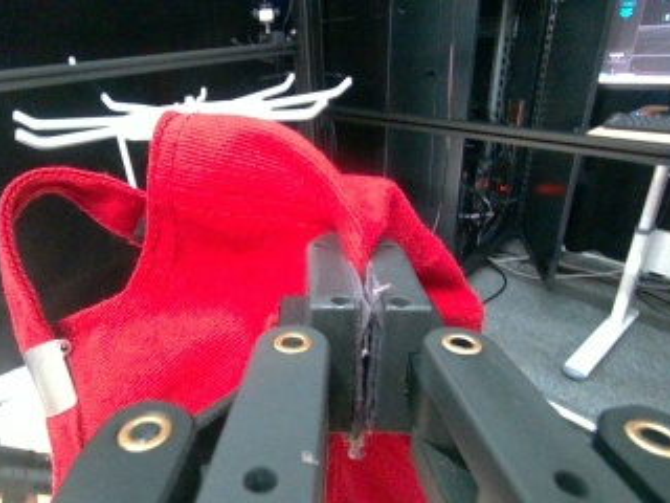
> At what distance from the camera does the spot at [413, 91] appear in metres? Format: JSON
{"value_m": 1.70}
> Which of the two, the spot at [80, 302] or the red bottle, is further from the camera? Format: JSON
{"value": null}
